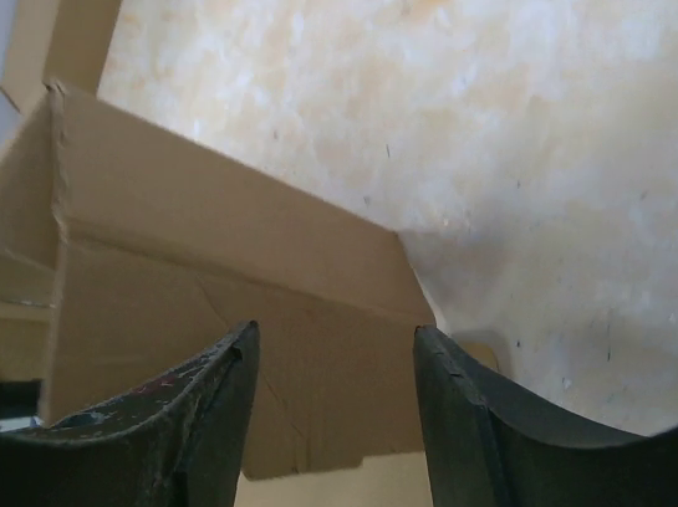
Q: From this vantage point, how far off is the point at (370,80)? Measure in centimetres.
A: I'd say 30 cm.
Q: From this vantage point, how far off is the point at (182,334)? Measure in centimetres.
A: I'd say 15 cm.
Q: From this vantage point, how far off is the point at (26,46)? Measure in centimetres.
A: I'd say 60 cm.
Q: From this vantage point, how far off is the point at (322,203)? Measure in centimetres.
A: I'd say 23 cm.
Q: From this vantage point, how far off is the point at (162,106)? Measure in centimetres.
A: I'd say 48 cm.
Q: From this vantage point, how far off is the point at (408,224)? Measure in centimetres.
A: I'd say 27 cm.
